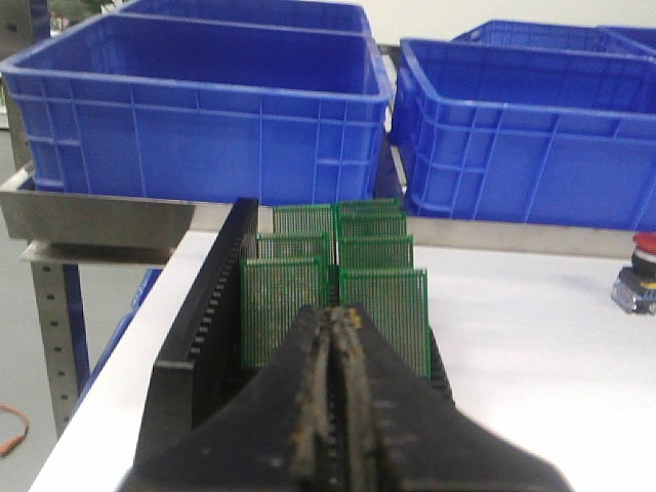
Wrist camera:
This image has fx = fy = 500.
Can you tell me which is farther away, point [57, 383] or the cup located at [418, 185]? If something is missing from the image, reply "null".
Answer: null
How far from the camera would you say the black slotted rack located at [200, 319] is, in centimetres? Number only. If something is missing from the image, reply "null".
Answer: 29.0
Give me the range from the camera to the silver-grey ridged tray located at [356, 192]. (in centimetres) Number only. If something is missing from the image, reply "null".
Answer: null
